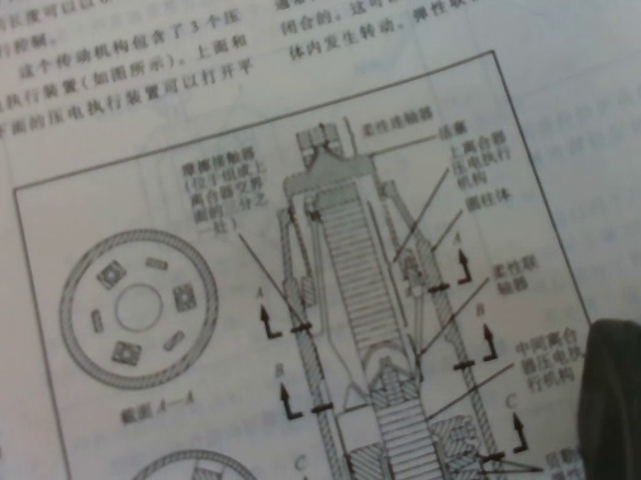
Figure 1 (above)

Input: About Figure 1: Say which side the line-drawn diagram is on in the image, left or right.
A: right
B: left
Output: B
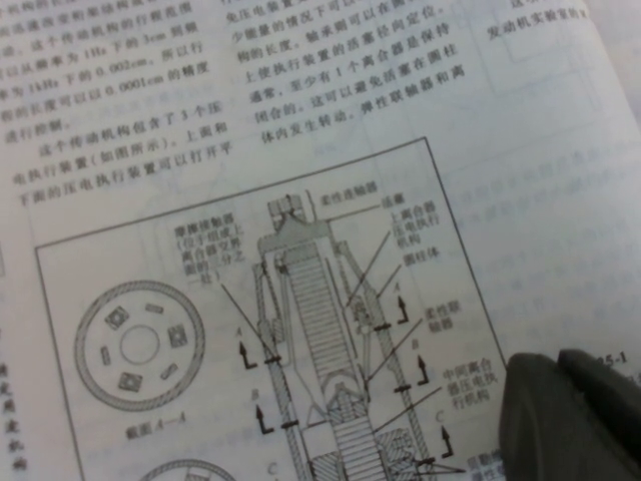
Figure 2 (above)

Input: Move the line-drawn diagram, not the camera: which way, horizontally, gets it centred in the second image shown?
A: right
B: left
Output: A
